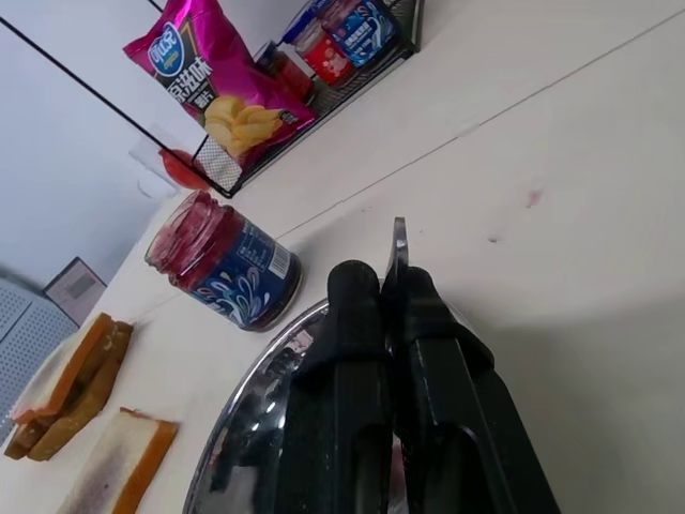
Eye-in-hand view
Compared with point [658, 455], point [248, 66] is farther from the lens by 34.5 centimetres.
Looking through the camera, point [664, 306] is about 11.0 centimetres away.
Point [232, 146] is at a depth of 49.1 centimetres.
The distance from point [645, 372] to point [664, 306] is 1.9 centimetres.
